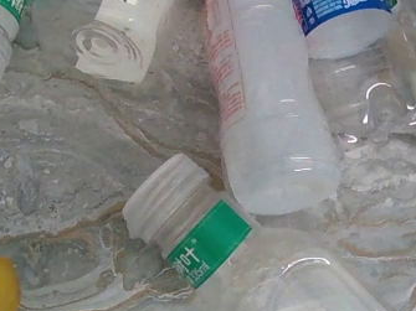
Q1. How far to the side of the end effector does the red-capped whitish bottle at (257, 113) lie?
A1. To be in line with the red-capped whitish bottle at (257, 113), the fingertips should slide 3 mm right.

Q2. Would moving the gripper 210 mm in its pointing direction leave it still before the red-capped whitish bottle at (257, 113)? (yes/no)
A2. no

